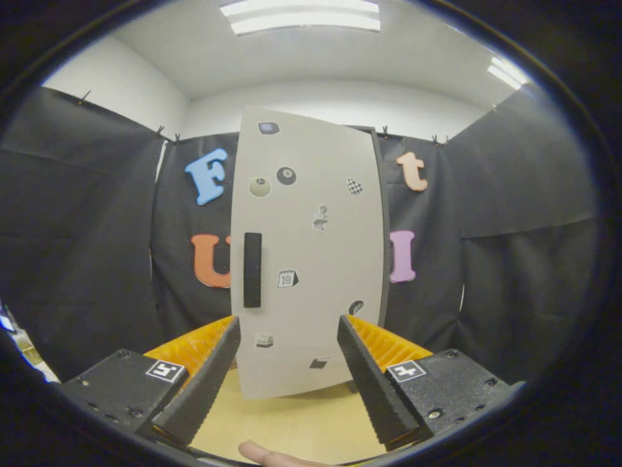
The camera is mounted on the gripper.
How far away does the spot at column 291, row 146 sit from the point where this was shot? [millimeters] 404
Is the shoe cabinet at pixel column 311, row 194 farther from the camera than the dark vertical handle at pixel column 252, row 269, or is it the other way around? shoe cabinet
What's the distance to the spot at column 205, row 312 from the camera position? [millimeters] 912
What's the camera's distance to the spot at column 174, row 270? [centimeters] 91.4
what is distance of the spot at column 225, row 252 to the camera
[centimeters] 98.0
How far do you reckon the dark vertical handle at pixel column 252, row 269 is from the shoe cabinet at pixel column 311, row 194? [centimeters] 20.0
